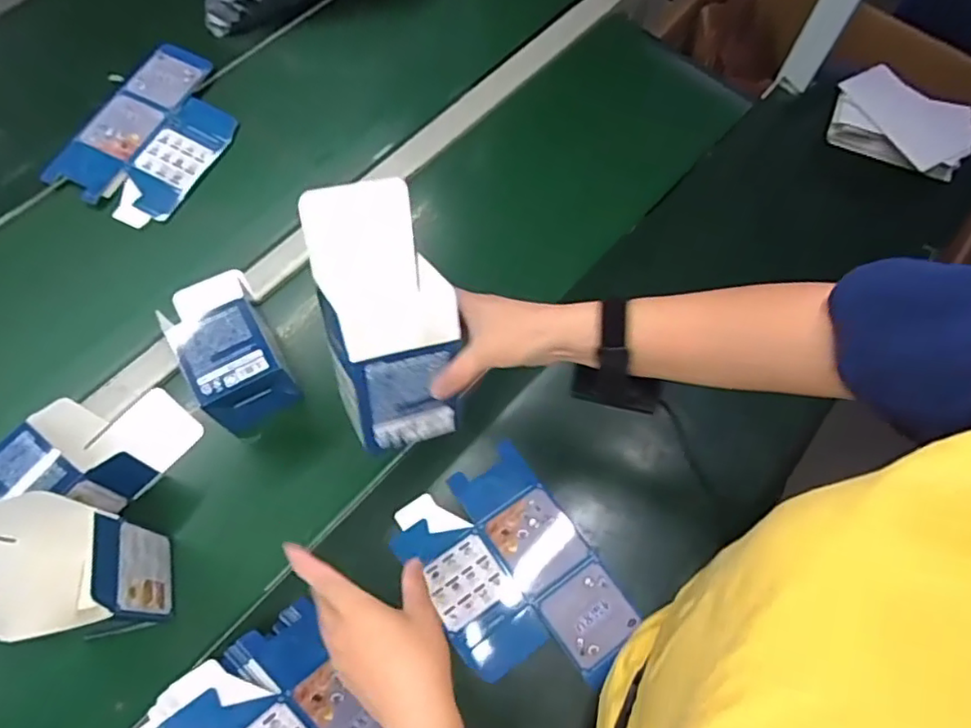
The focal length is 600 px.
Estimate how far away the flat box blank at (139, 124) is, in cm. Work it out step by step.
Endpoints: (212, 65), (87, 202)
Physical size ~ 23.0 cm
Size in the image = sqrt((212 - 87)**2 + (202 - 65)**2) = 185 px
Distance = focal length * physical size / size in the image = 600 * 23.0 / 185 = 74.6 cm
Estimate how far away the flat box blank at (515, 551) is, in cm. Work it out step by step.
Endpoints: (449, 479), (598, 687)
Physical size ~ 25.2 cm
Size in the image = sqrt((598 - 449)**2 + (687 - 479)**2) = 256 px
Distance = focal length * physical size / size in the image = 600 * 25.2 / 256 = 59.1 cm
